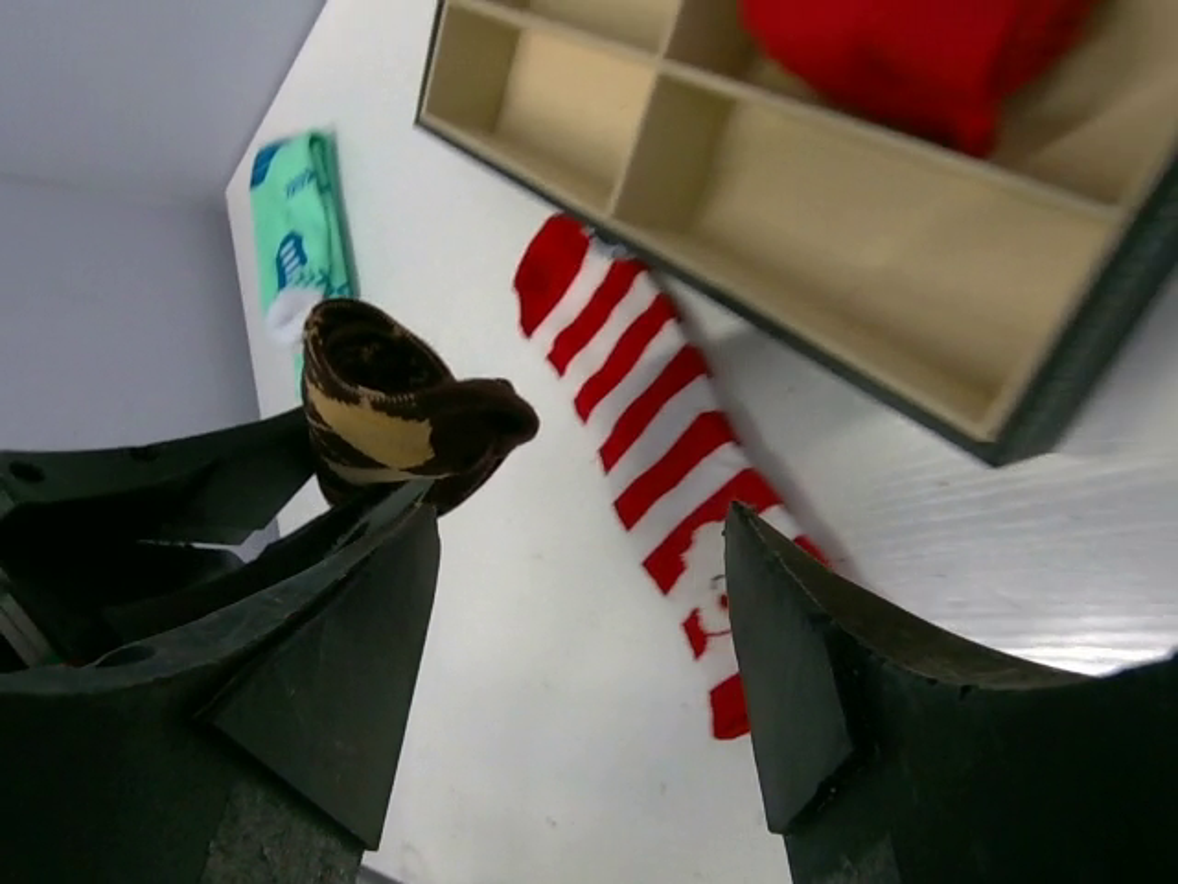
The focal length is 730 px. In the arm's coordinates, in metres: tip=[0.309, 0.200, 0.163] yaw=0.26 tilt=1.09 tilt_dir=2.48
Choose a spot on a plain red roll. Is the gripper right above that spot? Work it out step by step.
Plain red roll: at (902, 56)
Spot straight below the gripper: (925, 465)
Offset right in the picture ≈ 0.013 m (as if seen from straight overhead; perspective puts the point's pixel left of the landing spot)
Offset up in the picture ≈ 0.116 m
Picture right, in the arm's axes = (cos(yaw), sin(yaw)) = (cos(0.26), sin(0.26)) = (0.966, 0.257)
Picture up, in the arm's axes = (-sin(yaw), cos(yaw)) = (-0.257, 0.966)
Move = offset right × picture right + offset up × picture up = 0.013 × (0.966, 0.257) + 0.116 × (-0.257, 0.966) = (-0.017, 0.115) m
Goal = tip + move = (0.309, 0.200) + (-0.017, 0.115) = (0.292, 0.315) m
Length of the move = √((-0.017)² + 0.115²) = 0.116 m
Lined up (within 0.02 m)? 0.116 ≥ 0.02, so no
